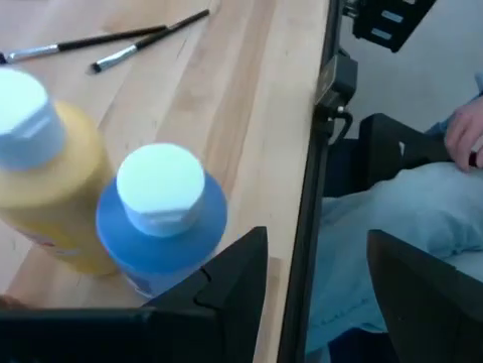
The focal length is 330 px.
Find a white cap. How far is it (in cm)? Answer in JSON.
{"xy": [14, 130], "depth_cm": 10.3}
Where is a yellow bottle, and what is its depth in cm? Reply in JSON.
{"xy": [38, 171], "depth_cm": 12.1}
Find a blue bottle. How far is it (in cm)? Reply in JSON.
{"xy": [161, 215], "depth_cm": 11.9}
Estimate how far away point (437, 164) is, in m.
0.52
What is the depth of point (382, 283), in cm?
9.3
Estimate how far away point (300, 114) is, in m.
0.38
